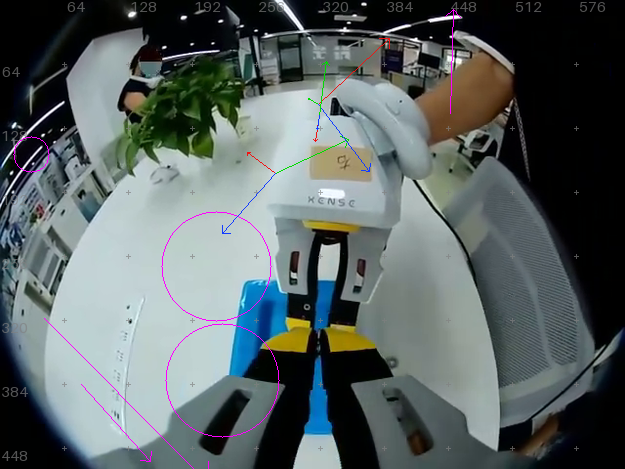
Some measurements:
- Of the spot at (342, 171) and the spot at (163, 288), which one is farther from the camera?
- the spot at (163, 288)
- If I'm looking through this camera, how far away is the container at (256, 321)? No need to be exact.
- roughly 0.24 m
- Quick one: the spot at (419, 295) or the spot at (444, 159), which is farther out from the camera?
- the spot at (444, 159)
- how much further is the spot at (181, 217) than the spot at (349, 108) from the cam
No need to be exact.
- roughly 0.31 m
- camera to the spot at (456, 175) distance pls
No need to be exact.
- roughly 1.75 m
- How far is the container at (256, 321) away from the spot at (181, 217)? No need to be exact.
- roughly 0.32 m
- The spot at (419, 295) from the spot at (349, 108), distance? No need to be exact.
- roughly 0.26 m
